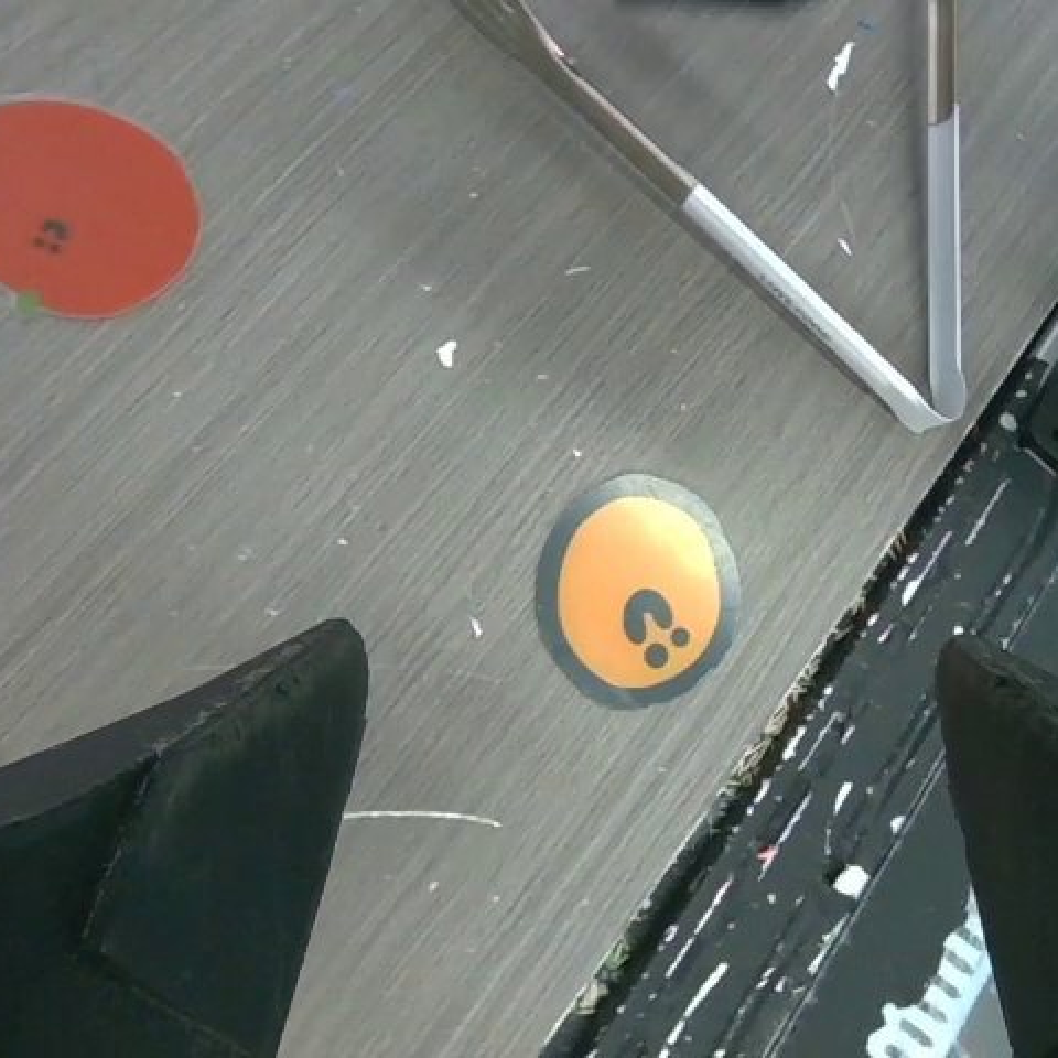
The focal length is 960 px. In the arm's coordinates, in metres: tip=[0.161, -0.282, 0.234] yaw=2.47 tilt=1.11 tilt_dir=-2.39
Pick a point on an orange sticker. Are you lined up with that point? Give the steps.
Orange sticker: at (67, 203)
Where the gripper would land, going straight down: (488, 707)
Error right in the image ≈ -0.159 m
Error up in the image ≈ 0.175 m
Image right, in the arm's axes = (cos(yaw), sin(yaw)) = (cos(2.47), sin(2.47)) = (-0.783, 0.622)
Image up, in the arm's axes = (-sin(yaw), cos(yaw)) = (-0.622, -0.783)
Move = error right × image right + error up × image up = -0.159 × (-0.783, 0.622) + 0.175 × (-0.622, -0.783) = (0.016, -0.236) m
New position = tip + move = (0.161, -0.282) + (0.016, -0.236) = (0.177, -0.518) m
Length of the move = √(0.016² + (-0.236)²) = 0.237 m
Lined up (within 0.02 m)? 0.237 ≥ 0.02, so no
